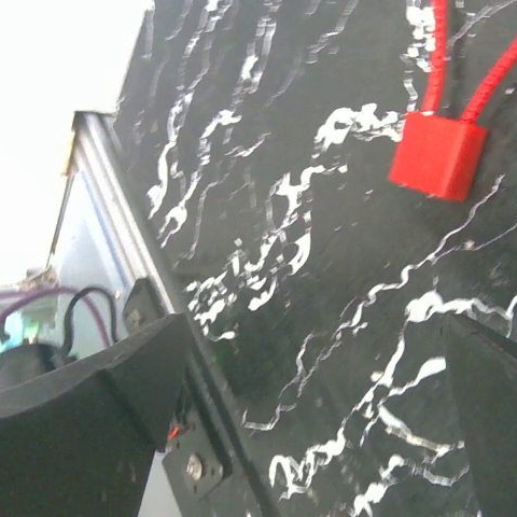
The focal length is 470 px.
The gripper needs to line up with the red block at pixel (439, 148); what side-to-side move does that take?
2.0 inches right
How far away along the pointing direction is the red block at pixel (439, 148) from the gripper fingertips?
2.9 inches
